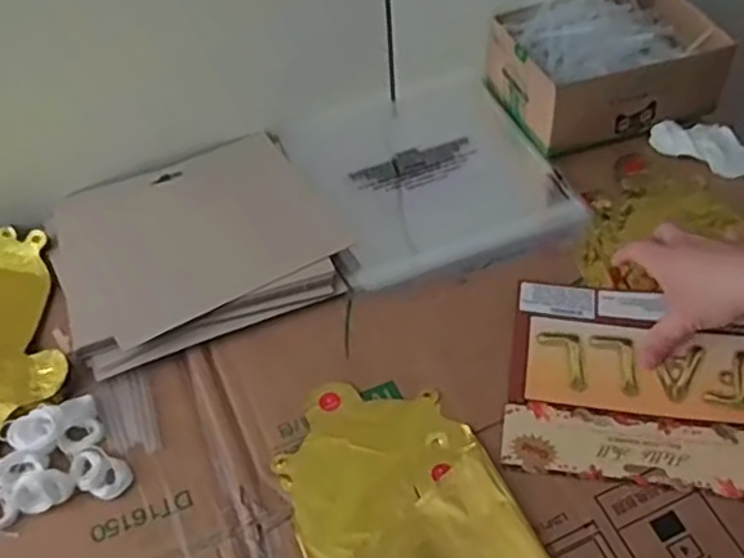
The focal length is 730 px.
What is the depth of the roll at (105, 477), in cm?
47.9
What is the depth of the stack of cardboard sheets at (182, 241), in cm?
58.0
